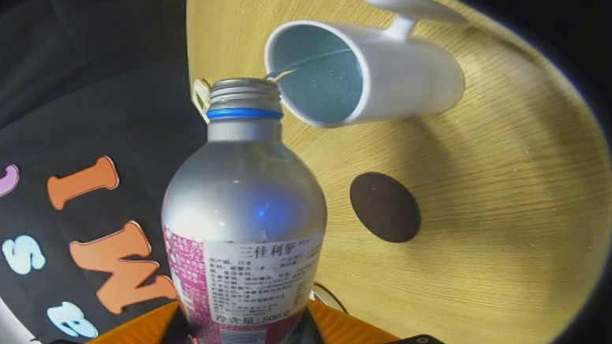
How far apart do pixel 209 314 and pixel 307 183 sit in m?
0.070

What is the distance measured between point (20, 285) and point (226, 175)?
0.853 meters

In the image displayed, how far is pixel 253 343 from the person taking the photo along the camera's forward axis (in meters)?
0.088

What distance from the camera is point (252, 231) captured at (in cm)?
7.4

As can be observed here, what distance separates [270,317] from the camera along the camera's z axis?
0.087 m

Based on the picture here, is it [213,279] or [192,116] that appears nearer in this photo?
[213,279]

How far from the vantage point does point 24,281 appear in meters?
0.314

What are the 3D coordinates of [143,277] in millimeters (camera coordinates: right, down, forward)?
(-400, 301, 501)

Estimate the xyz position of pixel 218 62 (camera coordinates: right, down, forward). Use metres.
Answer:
(-0.116, -0.197, 0.347)

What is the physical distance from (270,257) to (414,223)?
0.162m

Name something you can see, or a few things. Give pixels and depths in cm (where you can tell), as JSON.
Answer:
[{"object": "black booth cloth", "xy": [77, 116], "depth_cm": 45.0}, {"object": "white cup", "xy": [365, 73]}, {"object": "wooden table", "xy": [511, 250]}, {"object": "dark round coaster", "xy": [385, 206], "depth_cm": 22.3}, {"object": "silver bottle", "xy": [243, 211], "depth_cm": 7.4}]

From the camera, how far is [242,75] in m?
0.315

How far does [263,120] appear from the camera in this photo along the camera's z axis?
0.089m

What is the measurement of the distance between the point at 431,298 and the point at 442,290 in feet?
0.076

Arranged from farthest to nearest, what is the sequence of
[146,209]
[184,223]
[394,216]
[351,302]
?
[146,209]
[351,302]
[394,216]
[184,223]

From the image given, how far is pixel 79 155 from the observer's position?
0.449 m

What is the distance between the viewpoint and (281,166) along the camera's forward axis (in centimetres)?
8.7

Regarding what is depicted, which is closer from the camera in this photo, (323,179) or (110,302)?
(323,179)
